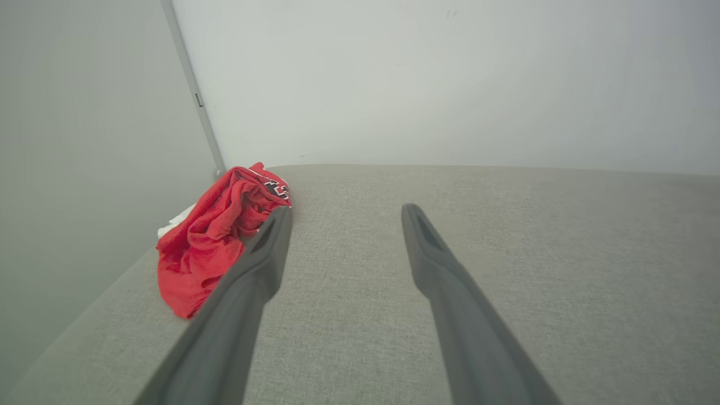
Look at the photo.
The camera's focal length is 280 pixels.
garment in frame	yes
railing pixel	no railing in view
pixel (444, 20) depth from viewpoint (cm)	55.3
